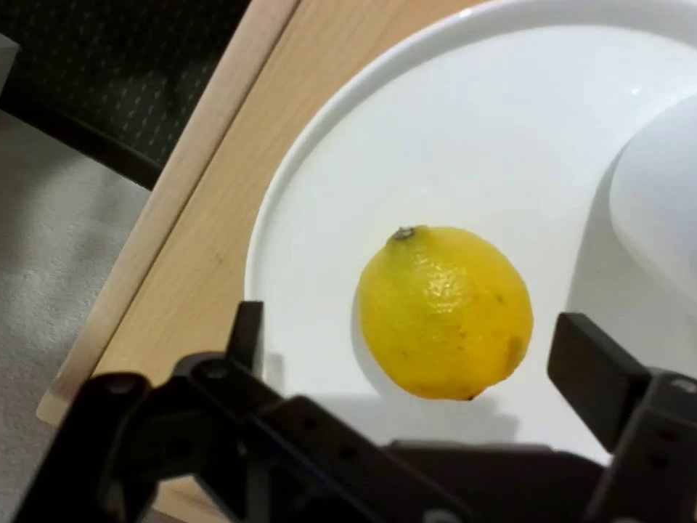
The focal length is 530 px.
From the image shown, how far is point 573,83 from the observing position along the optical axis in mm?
221

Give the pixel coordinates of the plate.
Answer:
(469, 131)

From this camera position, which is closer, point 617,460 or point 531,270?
point 617,460

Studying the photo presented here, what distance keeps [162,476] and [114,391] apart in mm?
25

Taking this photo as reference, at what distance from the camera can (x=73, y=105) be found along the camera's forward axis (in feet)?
3.055

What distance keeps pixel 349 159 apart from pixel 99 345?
0.183 meters

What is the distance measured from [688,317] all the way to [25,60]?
102.9 cm

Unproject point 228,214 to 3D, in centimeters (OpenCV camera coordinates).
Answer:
(-5.6, -2.2, 24.6)

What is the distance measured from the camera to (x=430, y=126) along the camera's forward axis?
22.5 centimetres

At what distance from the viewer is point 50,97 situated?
36.39 inches

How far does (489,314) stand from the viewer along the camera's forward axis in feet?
0.642

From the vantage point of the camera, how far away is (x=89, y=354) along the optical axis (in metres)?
0.305

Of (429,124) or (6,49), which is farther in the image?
(6,49)

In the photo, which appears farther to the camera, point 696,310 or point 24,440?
point 24,440

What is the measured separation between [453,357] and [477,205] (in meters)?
0.077

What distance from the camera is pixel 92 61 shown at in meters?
0.905

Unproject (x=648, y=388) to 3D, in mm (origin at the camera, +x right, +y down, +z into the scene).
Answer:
(65, 28, 120)

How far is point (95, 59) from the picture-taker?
90.3cm
